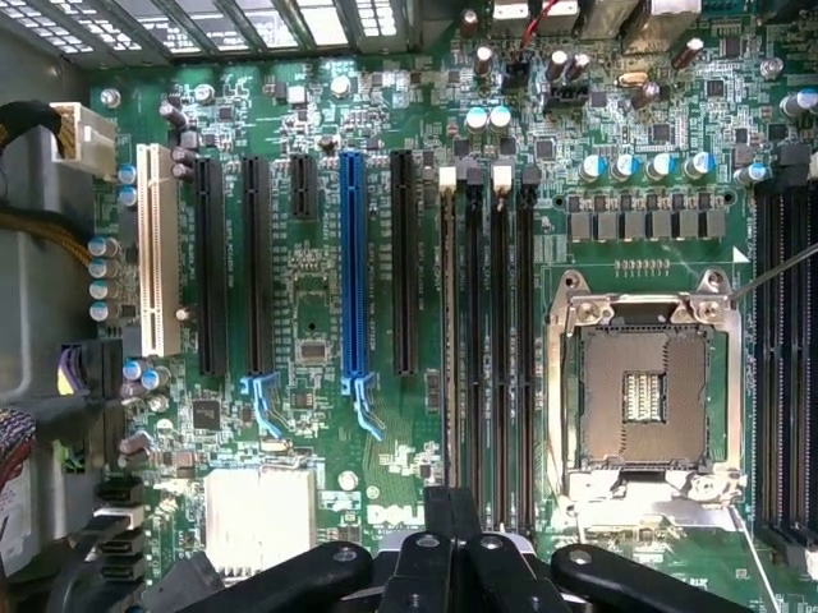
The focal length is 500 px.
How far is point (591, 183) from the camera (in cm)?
20.3
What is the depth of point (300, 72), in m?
0.21
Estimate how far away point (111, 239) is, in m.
0.22
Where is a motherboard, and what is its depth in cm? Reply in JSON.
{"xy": [458, 262], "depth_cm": 20.6}
